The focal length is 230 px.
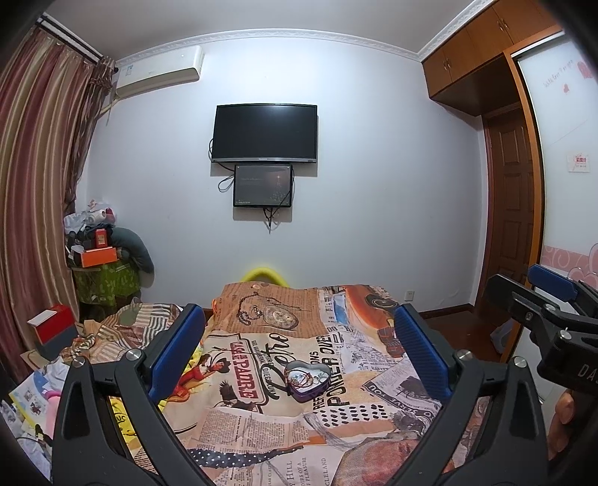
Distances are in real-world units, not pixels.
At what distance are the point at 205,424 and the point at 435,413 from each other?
0.419 m

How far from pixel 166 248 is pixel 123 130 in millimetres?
1138

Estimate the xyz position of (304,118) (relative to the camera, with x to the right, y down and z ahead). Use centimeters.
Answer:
(3.6, -85.9, 145.0)

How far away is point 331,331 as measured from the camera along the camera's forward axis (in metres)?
0.685

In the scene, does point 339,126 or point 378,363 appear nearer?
point 378,363

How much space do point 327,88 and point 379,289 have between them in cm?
150.4

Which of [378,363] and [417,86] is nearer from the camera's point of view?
[378,363]

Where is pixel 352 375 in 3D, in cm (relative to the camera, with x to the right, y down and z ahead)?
(11.7, 29.5, 43.5)

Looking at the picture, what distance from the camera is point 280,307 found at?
0.868 meters

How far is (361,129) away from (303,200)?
2.366 ft

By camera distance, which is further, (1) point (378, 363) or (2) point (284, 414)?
(1) point (378, 363)

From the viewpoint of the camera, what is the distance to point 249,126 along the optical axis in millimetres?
1423

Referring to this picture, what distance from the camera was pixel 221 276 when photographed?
5.307 feet

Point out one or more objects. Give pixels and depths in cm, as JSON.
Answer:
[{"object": "bed", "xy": [261, 422], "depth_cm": 31.0}, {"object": "smaller screen", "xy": [262, 185], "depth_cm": 148.7}]

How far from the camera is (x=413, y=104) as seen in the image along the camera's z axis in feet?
5.149

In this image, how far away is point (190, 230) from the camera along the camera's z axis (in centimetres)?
155.1

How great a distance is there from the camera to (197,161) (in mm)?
1492

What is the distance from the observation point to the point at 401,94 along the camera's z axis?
1.549 m
